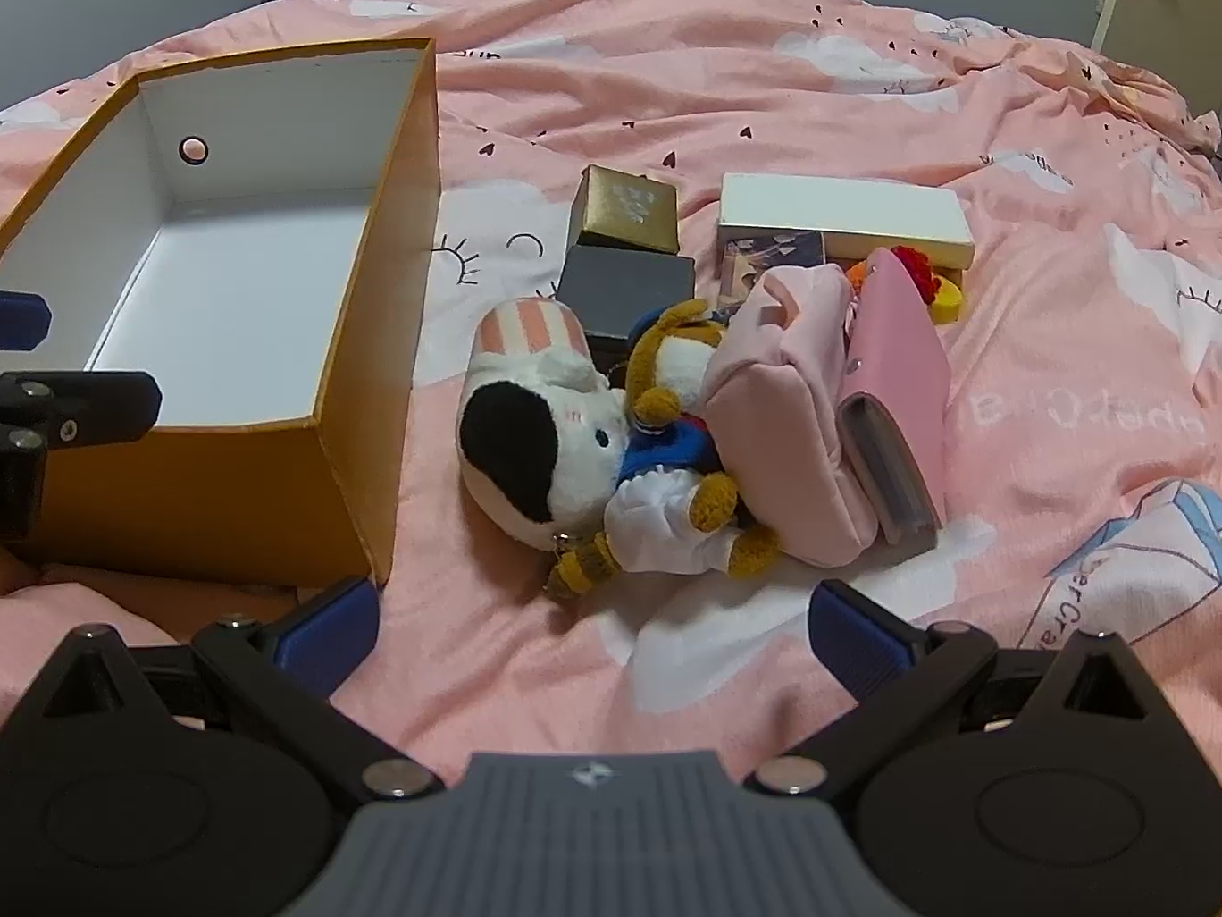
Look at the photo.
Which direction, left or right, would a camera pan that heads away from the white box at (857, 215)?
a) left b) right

a) left

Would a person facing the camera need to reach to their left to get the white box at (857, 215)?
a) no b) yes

b) yes

